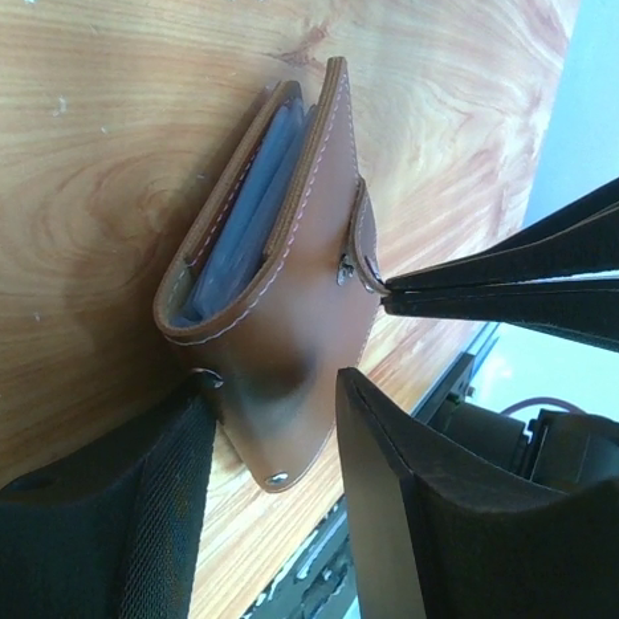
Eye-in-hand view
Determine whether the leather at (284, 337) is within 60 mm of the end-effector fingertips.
Yes.
